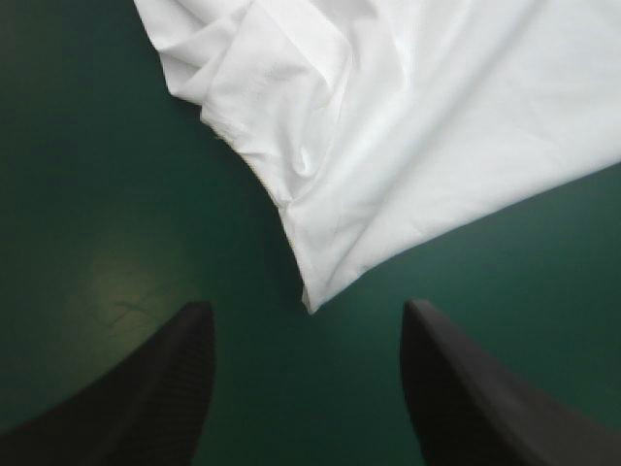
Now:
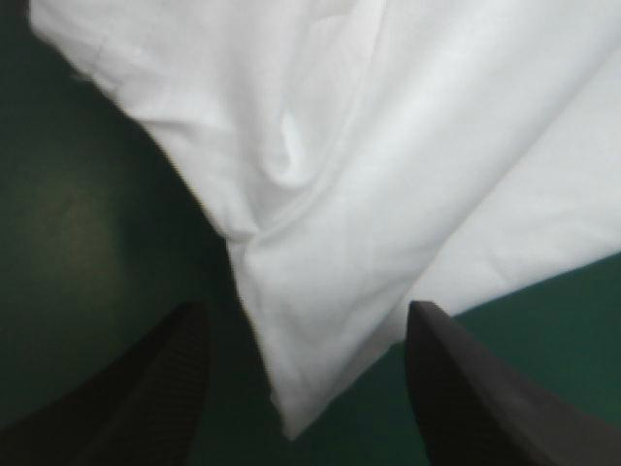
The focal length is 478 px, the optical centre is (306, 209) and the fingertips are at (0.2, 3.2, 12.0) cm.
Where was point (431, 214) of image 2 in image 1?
[369, 188]
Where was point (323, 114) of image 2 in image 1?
[318, 145]
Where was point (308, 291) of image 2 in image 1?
[315, 224]
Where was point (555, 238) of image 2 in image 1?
[445, 209]
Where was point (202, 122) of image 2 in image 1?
[267, 153]
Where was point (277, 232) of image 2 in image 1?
[300, 199]
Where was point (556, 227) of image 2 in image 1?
[445, 203]
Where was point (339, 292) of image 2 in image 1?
[329, 224]
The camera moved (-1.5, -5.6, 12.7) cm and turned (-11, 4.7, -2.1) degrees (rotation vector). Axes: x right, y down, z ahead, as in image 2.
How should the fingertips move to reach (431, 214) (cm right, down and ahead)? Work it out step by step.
In image 1: (369, 188)
Lens distortion: small
Corrected for the turn = (369, 188) rotated by (11, -4.7, 2.1) degrees = (333, 96)
Disparity in y = 96 - 214 = -118 px
Pixels from centre = 96 - 209 = -113 px
Depth = (focal length * move down - pixels from centre * move ahead) / disparity = (478 * (-5.6) - (-113) * 12.7) / (-118) = (-2676.8 - (-1435.1)) / (-118) = -1241.7 / (-118) = 10.5 cm
Right of the camera = (x - centre x) * depth / focal length = (431 - 306) * 10.5 / 478 = 2.7 cm
Down from the camera = (y - centre y) * depth / focal length = (214 - 209) * 10.5 / 478 = 0.1 cm
Offset = (right, down, depth) - fingertips = (2.7, 0.1, 10.5) - (0.2, 3.2, 12.0) = (2.5, -3.1, -1.5) cm
Would the fingertips close on that exact spot? no
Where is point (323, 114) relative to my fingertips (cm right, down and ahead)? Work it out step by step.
In image 1: (318, 145)
Lens distortion: small
Corrected for the turn = (318, 145) rotated by (11, -4.7, 2.1) degrees = (282, 48)
Disparity in y = 48 - 114 = -66 px
Pixels from centre = 48 - 209 = -161 px
Depth = (focal length * move down - pixels from centre * move ahead) / disparity = (478 * (-5.6) - (-161) * 12.7) / (-66) = (-2676.8 - (-2044.7)) / (-66) = -632.1 / (-66) = 9.6 cm
Right of the camera = (x - centre x) * depth / focal length = (323 - 306) * 9.6 / 478 = 0.3 cm
Down from the camera = (y - centre y) * depth / focal length = (114 - 209) * 9.6 / 478 = -1.9 cm
Offset = (right, down, depth) - fingertips = (0.3, -1.9, 9.6) - (0.2, 3.2, 12.0) = (0.1, -5.1, -2.4) cm
Would the fingertips close on that exact spot? no
